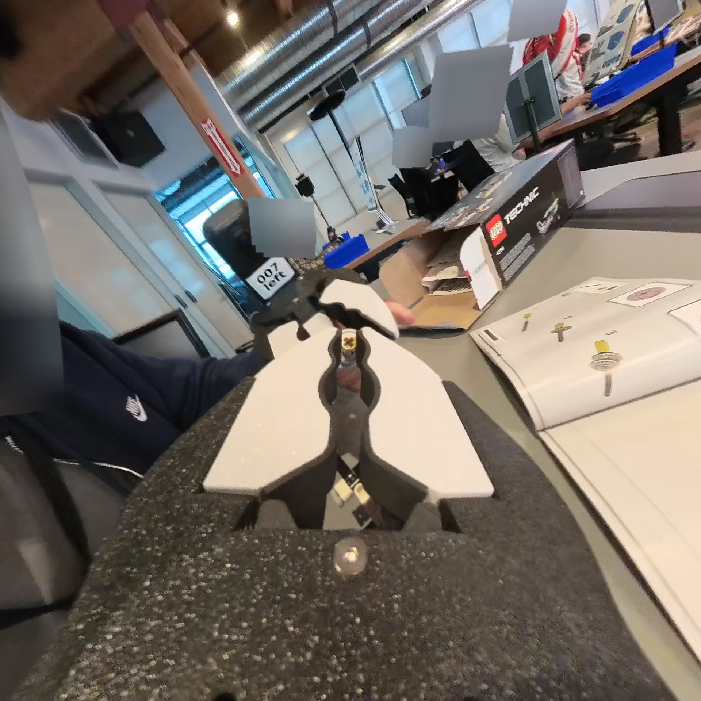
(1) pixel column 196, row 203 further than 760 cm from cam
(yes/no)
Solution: No.
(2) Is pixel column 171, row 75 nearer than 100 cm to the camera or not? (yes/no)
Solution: No.
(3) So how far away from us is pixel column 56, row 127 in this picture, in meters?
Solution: 2.701 m.
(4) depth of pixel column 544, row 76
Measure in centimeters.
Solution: 144.9 cm.
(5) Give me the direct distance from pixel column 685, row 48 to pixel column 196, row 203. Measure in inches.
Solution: 243.5 in.
